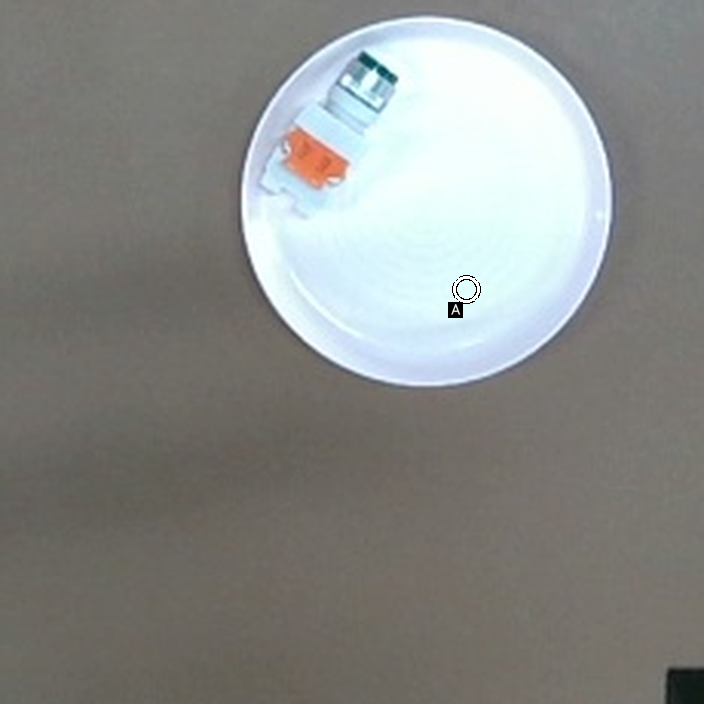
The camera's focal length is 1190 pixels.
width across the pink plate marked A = 0.188 metres
